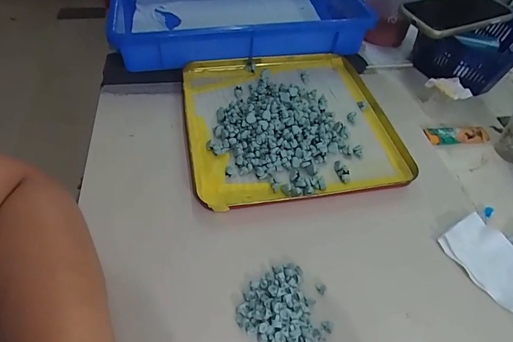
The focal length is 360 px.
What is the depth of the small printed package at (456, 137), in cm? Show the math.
Endpoints: (425, 136), (487, 133)
Actual size: about 7.6 cm
Size in pixels = sqrt((487 - 425)^2 + (136 - 133)^2) = 62 px
Depth = focal length * actual size / size in pixels = 360 * 7.6 / 62 = 44.1 cm
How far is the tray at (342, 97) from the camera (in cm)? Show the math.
Endpoints: (189, 159), (414, 159)
Actual size: about 27.2 cm
Size in pixels = 414 - 189 = 225 px
Depth = focal length * actual size / size in pixels = 360 * 27.2 / 225 = 43.5 cm
